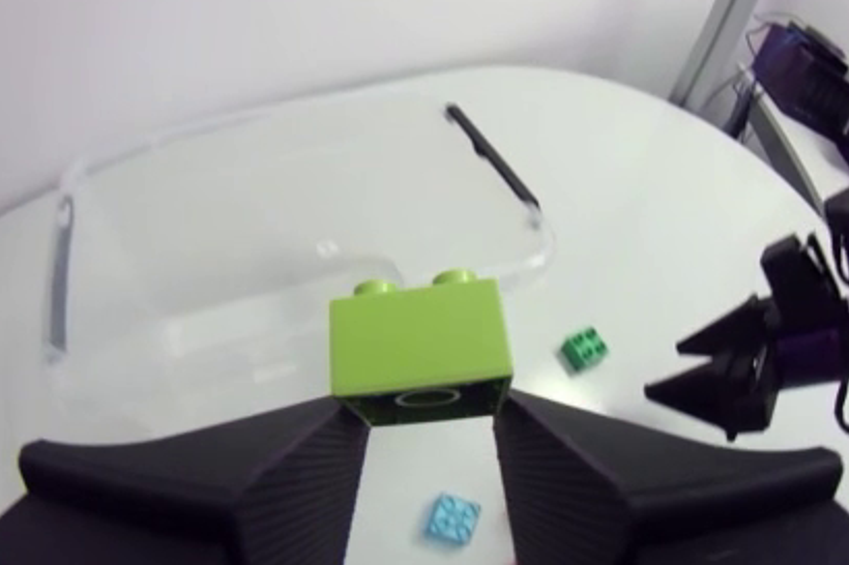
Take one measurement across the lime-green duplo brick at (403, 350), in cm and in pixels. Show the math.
Actual span ≈ 3.5 cm
Endpoints: (331, 358), (506, 339)
Apparent span = sqrt((506 - 331)^2 + (358 - 339)^2) = 176 px
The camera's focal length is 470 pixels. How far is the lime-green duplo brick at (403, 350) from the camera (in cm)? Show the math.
Distance from the camera = focal length * actual span / apparent span = 470 * 3.5 / 176 = 9.3 cm
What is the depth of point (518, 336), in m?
0.423
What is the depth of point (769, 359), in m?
0.241
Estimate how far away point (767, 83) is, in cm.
97.6
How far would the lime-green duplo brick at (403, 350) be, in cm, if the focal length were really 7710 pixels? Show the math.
Distance from the camera = focal length * actual span / apparent span = 7710 * 3.5 / 176 = 153.3 cm
